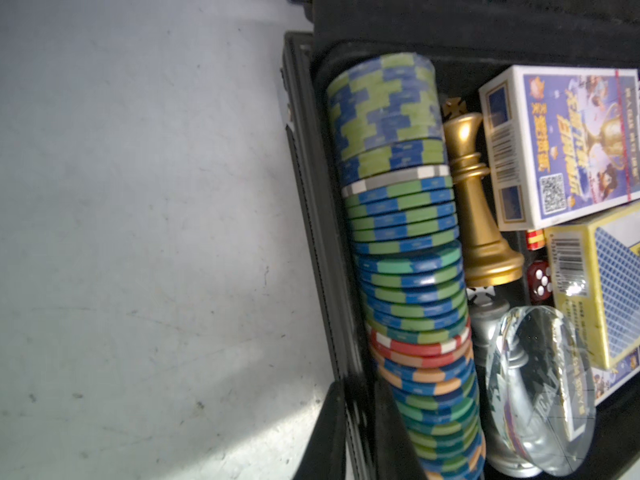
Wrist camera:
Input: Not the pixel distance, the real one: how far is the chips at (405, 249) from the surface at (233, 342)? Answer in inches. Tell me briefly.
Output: It comes to 2.7 in.
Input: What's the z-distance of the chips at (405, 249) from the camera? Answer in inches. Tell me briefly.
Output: Somewhere near 3.0 in.
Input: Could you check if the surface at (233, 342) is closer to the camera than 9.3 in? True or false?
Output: true
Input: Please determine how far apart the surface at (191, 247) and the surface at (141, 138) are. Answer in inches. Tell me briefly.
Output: Looks like 1.4 in.
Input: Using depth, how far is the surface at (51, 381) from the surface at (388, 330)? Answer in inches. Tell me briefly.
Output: 3.9 in or so.
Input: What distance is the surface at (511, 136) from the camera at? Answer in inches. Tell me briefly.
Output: 3.8 in from the camera.
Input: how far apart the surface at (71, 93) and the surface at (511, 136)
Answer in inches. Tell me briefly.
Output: Just about 5.7 in.
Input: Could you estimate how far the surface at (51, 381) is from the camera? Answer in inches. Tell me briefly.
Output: It's 3.4 in away.
